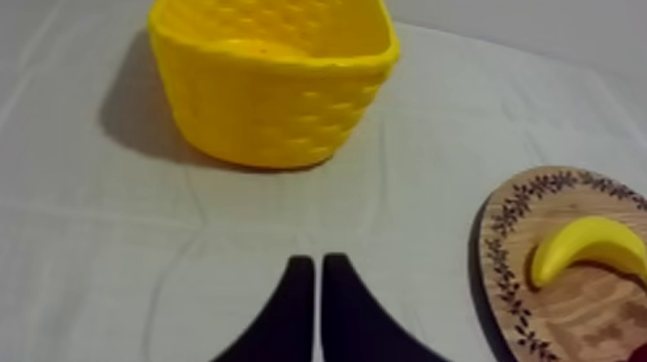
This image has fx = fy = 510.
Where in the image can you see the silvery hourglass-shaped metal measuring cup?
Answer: not visible
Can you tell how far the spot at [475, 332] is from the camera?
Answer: 336 mm
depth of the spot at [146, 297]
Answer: 302 mm
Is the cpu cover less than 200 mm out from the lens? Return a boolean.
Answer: not in the image
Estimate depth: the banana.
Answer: 398 mm
